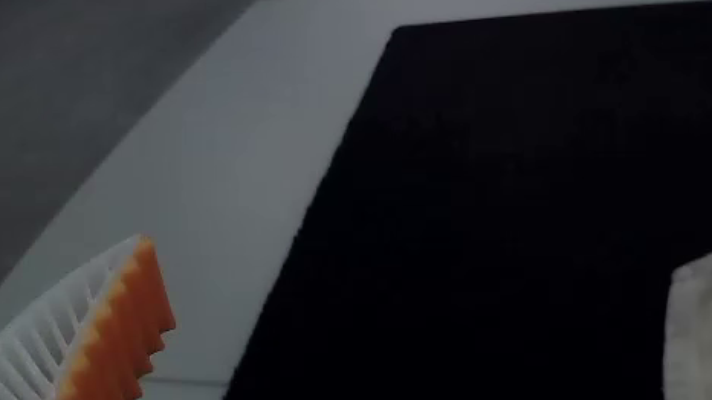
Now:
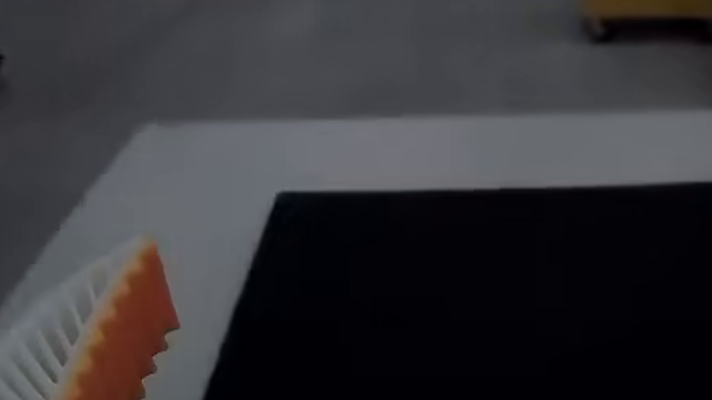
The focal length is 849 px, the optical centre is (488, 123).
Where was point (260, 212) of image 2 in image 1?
[375, 37]
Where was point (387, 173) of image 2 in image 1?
out of view
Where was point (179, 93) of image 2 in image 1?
hidden
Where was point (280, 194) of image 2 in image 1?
[394, 22]
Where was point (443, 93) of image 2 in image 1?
hidden
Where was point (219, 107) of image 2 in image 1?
hidden
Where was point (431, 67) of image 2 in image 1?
out of view
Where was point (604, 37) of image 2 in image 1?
out of view
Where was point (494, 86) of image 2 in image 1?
out of view
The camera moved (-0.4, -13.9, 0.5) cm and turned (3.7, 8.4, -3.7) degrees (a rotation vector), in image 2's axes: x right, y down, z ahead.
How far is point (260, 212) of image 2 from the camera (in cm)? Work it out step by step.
In image 1: (375, 37)
Lens distortion: too large to triangulate
Depth by eye ≈ 84.9 cm
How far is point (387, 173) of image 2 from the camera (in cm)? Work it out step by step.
In image 1: out of view, so can't triangulate
Depth by eye ≈ 93.9 cm
